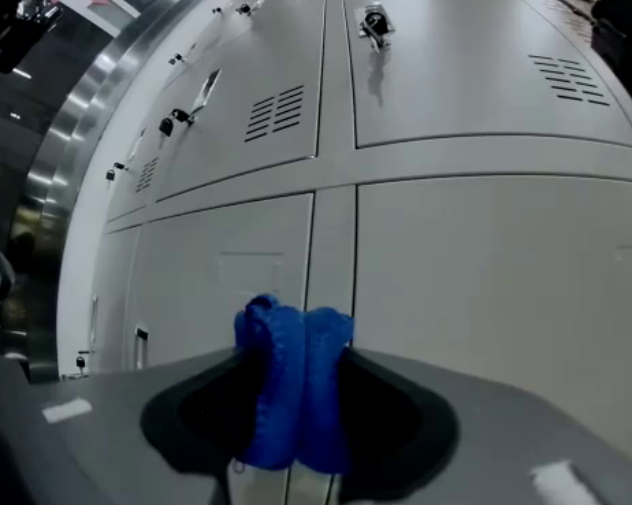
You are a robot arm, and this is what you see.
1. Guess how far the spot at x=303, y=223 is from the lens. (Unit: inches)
Around 5.6in.
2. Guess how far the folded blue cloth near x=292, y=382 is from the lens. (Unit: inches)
Around 3.2in.
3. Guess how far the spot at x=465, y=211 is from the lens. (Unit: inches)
Around 4.1in.
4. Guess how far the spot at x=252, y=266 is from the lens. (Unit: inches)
Around 5.9in.
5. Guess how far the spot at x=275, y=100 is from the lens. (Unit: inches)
Around 7.3in.
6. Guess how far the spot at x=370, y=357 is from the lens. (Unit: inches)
Around 3.3in.
